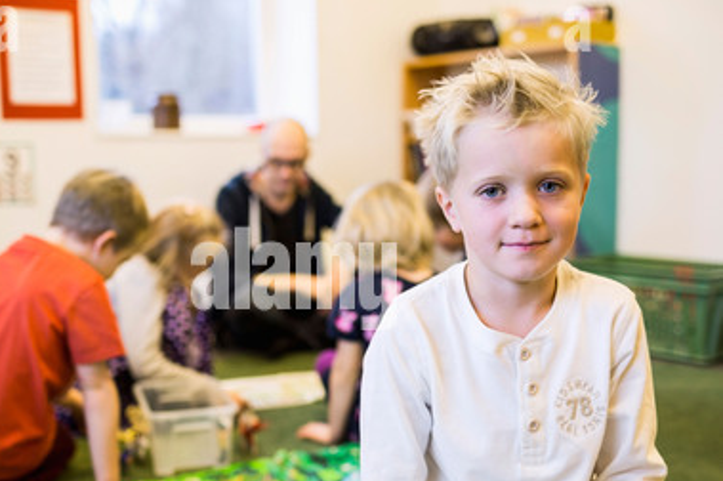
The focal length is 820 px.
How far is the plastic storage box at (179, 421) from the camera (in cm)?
154.3
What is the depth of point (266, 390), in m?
2.069
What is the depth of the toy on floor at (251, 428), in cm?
165.3
